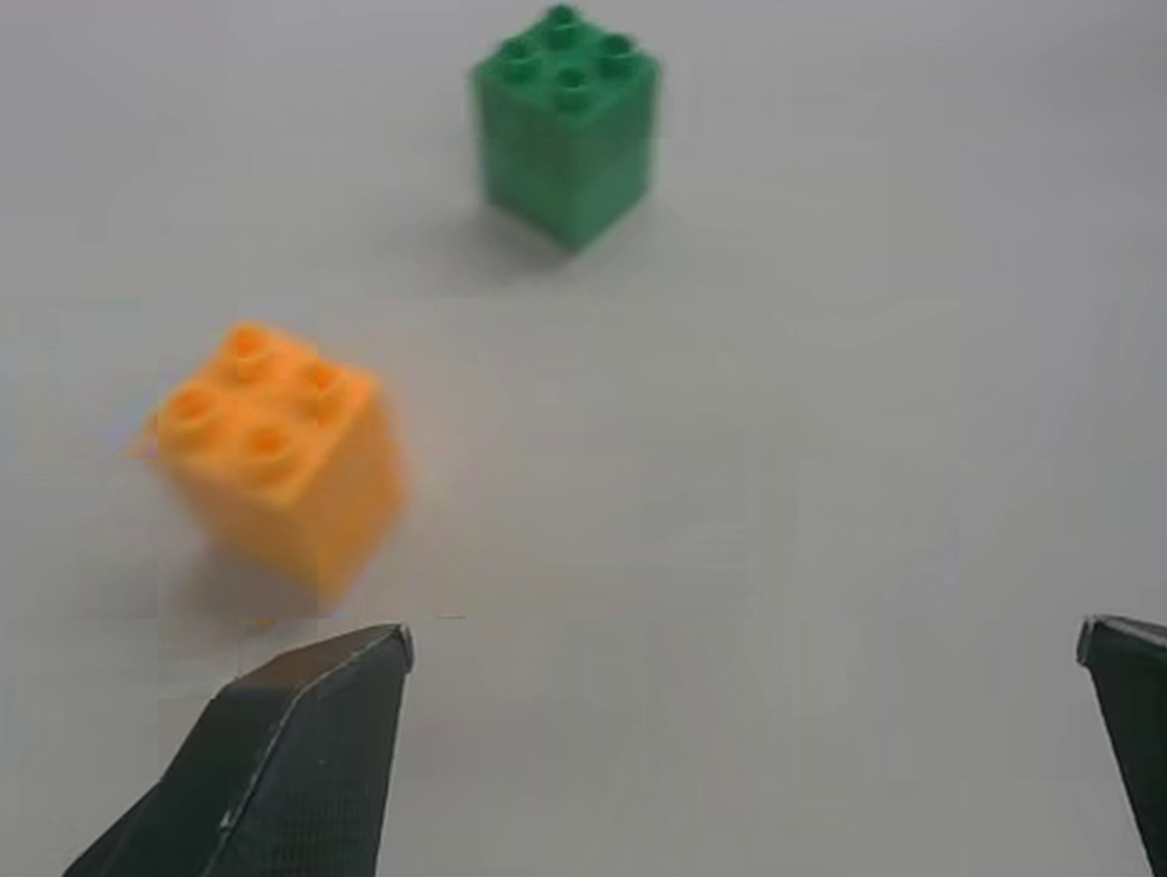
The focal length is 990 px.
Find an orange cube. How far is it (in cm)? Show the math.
Location: (274, 442)
Edge pixels: (174, 391), (398, 515)
Span in pixels = √((398 − 174)² + (515 − 391)²) = 256 px
Real span ≈ 4.5 cm
Depth = focal length × real span ÷ span in pixels = 990 × 4.5 ÷ 256 = 17.4 cm
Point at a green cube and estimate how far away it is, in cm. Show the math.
Location: (564, 101)
Edge pixels: (512, 211), (618, 32)
Span in pixels = √((618 − 512)² + (211 − 32)²) = 208 px
Real span ≈ 4.6 cm
Depth = focal length × real span ÷ span in pixels = 990 × 4.6 ÷ 208 = 21.9 cm
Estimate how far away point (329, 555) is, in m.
0.180
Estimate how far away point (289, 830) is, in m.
0.068
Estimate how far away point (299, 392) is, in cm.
16.7
